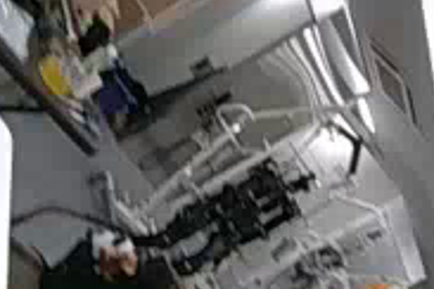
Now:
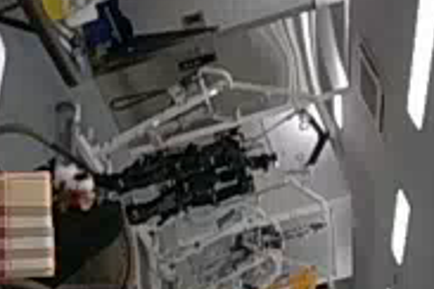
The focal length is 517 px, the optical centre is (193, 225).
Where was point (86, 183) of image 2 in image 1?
[125, 246]
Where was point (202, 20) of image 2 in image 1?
[210, 63]
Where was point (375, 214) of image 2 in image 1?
[433, 210]
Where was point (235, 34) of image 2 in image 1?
[245, 67]
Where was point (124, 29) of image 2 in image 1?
[138, 92]
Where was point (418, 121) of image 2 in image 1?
out of view
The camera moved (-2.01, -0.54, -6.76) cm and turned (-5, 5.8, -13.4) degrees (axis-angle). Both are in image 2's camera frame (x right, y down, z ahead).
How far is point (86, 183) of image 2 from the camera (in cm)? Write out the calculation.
Match in image 1: (125, 246)
Lens distortion: small
Without the rotation = (125, 246) rotated by (5, -5.8, 13.4) degrees = (73, 178)
Parallax in x = 73 - 86 = -13 px
Pixels from centre = 73 - 193 = -120 px
Depth = (focal length * move right - pixels from centre * move ahead) / parallax = (517 * (-2.01) - (-120) * (-6.76)) / (-13) = (-1039.17 - 811.2) / (-13) = -1850.37 / (-13) = 142.3 cm
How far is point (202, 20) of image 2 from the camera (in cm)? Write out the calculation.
Match in image 1: (210, 63)
Lens distortion: small
Without the rotation = (210, 63) rotated by (5, -5.8, 13.4) degrees = (201, 15)
Parallax in y = 15 - 20 = -5 px, too small to triangulate
Depth by eye ≈ 524.6 cm
